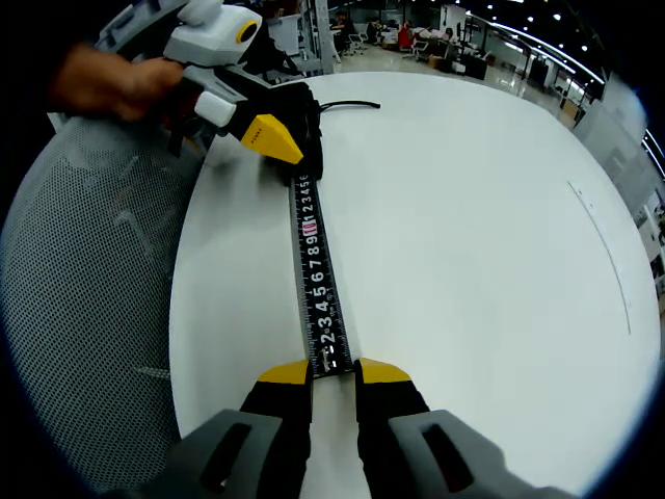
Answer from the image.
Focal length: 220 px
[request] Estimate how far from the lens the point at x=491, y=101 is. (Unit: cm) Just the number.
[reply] 33.7
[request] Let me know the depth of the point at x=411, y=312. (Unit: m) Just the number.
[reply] 0.137
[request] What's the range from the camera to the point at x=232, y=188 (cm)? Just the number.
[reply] 21.0
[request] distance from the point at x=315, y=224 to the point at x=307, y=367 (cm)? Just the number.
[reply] 9.8
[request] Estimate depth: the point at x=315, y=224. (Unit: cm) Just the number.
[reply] 15.7
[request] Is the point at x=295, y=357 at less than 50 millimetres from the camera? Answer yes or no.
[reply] No
